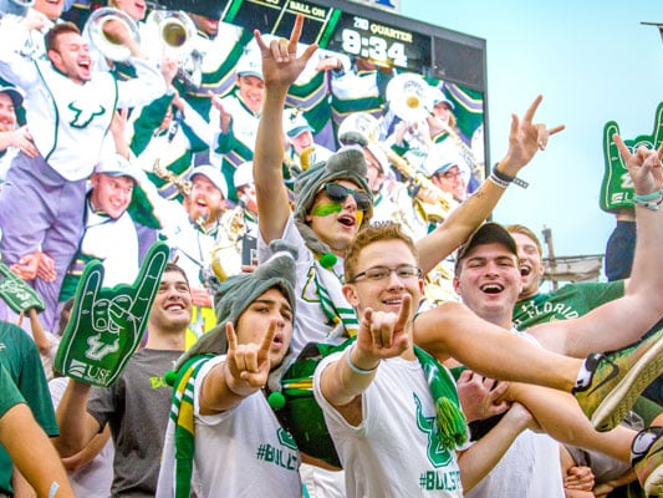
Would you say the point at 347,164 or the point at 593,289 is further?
the point at 593,289

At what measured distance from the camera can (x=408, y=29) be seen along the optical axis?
15497 mm

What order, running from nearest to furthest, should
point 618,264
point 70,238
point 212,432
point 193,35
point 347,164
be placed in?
point 212,432, point 347,164, point 618,264, point 70,238, point 193,35

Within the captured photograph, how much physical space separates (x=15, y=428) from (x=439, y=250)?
2091mm

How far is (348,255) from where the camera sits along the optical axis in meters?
3.64

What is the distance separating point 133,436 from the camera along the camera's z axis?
4448 mm

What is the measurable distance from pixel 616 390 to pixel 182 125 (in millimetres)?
10105

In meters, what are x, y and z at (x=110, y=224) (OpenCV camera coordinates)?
(-2.58, -0.28, 11.58)

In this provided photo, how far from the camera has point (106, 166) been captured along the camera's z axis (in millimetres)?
11768

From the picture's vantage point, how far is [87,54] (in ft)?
39.5

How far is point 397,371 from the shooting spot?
3534 mm

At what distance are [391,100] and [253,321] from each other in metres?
11.6

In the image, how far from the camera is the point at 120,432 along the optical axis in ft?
14.8

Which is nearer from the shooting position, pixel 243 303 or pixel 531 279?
pixel 243 303

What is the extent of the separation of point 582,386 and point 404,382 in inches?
24.4

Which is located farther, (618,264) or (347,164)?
(618,264)

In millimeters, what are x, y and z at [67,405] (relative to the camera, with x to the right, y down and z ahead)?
(-1046, 619, 3933)

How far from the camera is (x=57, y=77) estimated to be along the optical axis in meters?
11.7

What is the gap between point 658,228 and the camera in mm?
4555

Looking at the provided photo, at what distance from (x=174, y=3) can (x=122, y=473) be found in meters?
9.86

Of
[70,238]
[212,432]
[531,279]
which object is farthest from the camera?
[70,238]

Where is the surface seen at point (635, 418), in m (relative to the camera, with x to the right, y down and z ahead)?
(1.50, 0.84, 4.99)

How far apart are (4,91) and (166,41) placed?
2431 mm
